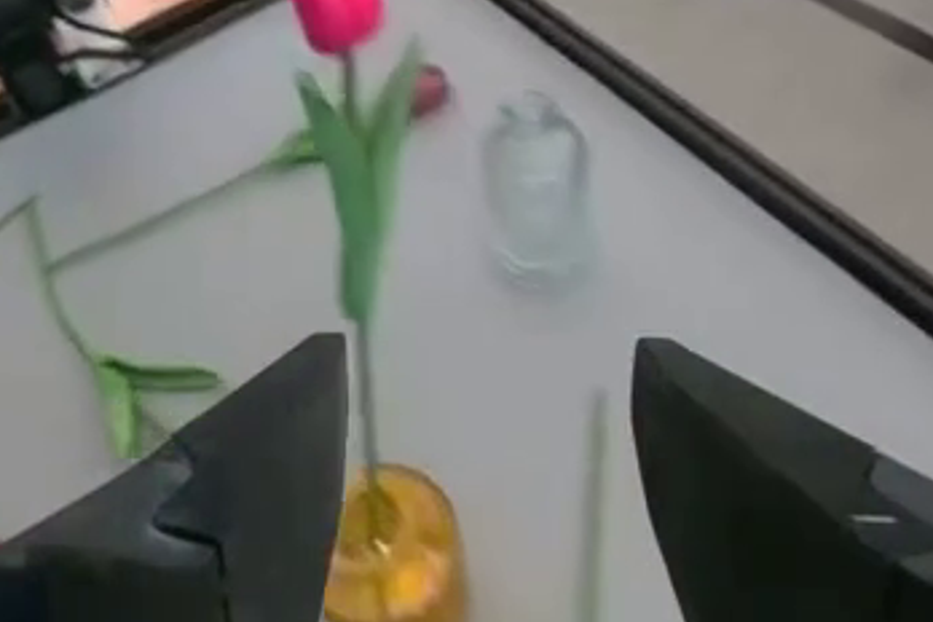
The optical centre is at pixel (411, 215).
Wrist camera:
<question>Express the yellow vase's location in a fingertip-centered frame whose axes match the camera (x right, y down, z forward). Units: metres.</question>
<answer>(-0.018, 0.126, 0.238)</answer>
